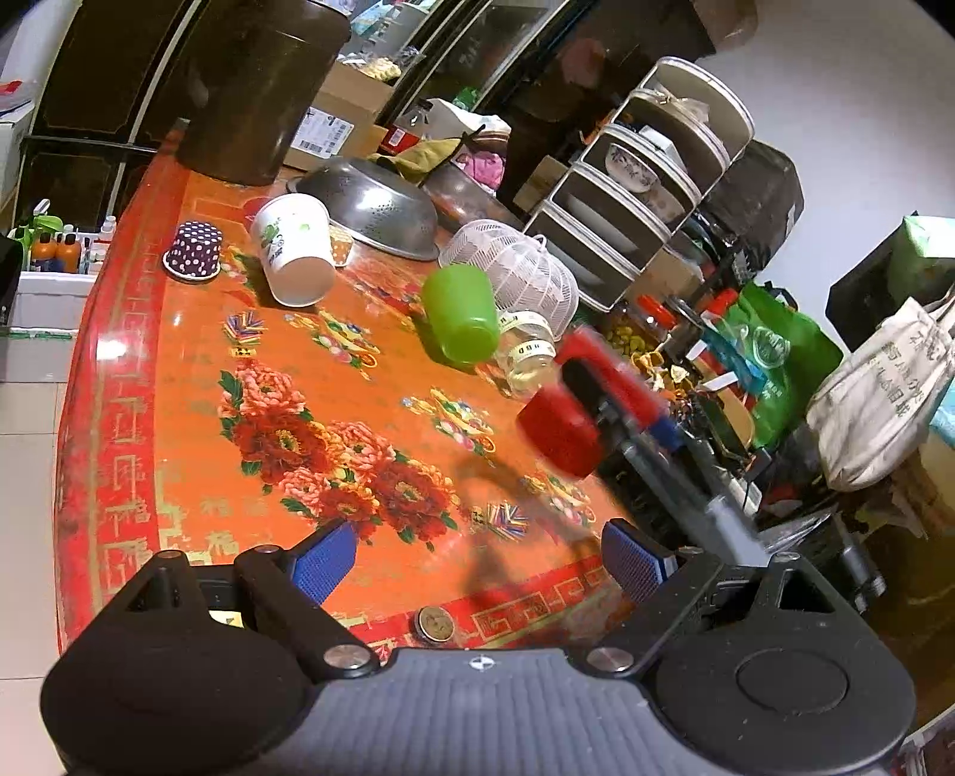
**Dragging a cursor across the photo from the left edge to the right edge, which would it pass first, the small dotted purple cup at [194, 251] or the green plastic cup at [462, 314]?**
the small dotted purple cup

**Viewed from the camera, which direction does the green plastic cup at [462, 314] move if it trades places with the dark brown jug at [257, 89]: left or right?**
left

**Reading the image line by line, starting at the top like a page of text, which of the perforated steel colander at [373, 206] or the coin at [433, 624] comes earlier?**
the perforated steel colander

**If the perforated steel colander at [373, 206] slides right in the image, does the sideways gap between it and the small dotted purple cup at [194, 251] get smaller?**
no

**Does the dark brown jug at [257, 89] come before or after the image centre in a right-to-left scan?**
after

